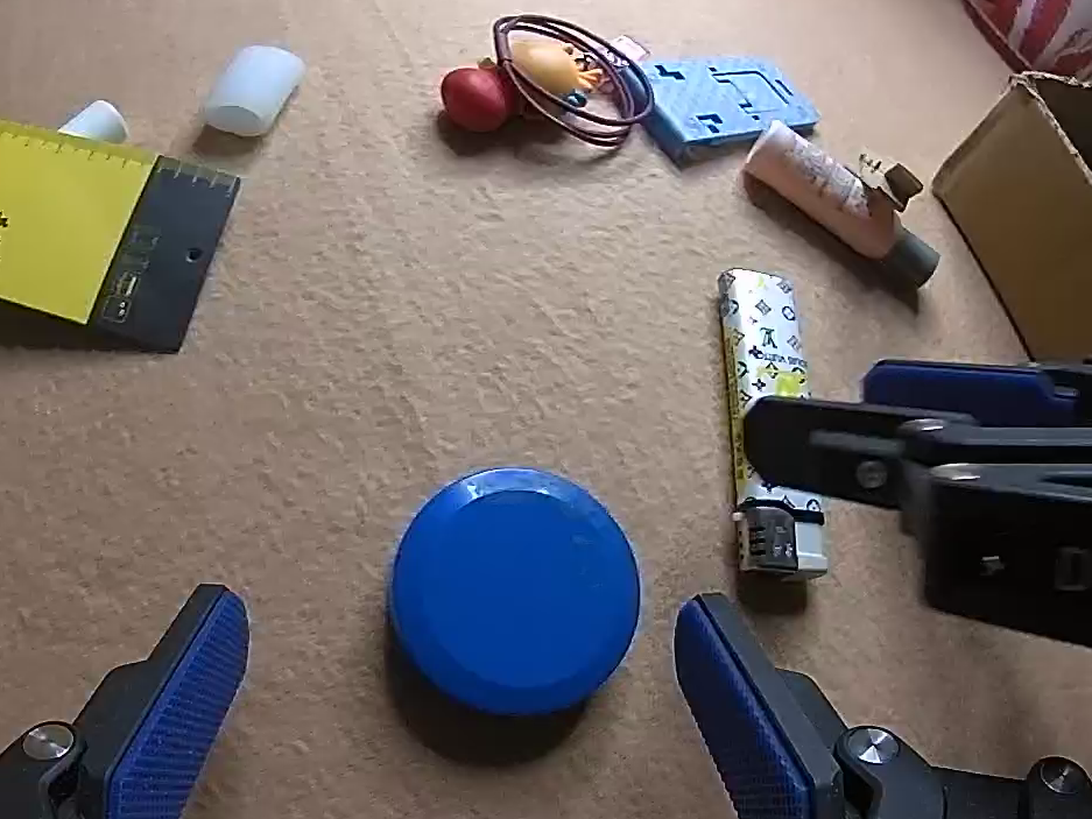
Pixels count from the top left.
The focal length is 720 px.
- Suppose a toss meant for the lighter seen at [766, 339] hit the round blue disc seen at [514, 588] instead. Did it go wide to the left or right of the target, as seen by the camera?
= left
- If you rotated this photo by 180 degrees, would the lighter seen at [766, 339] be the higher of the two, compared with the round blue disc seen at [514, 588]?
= no
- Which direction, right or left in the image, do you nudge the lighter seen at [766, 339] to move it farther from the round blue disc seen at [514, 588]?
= right
